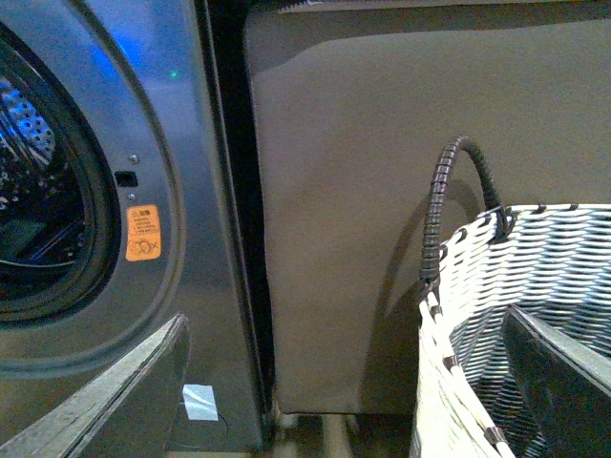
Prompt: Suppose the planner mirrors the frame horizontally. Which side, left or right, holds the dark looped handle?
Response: left

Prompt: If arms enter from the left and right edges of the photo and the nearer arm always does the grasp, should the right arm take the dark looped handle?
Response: yes

